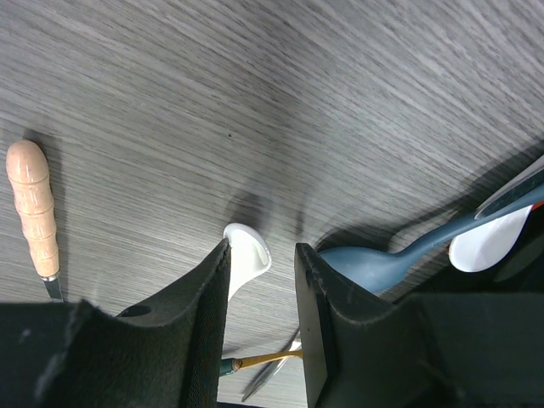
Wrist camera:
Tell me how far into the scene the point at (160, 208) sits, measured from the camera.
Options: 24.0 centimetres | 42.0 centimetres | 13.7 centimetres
13.7 centimetres

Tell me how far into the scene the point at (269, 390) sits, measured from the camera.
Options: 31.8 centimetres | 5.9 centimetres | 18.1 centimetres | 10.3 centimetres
31.8 centimetres

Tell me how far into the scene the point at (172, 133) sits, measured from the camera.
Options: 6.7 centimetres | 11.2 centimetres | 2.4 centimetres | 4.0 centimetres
11.2 centimetres

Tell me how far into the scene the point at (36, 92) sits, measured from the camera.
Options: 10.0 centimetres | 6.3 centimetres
10.0 centimetres

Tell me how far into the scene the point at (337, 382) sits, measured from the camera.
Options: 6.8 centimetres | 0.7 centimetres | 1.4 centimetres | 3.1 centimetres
6.8 centimetres

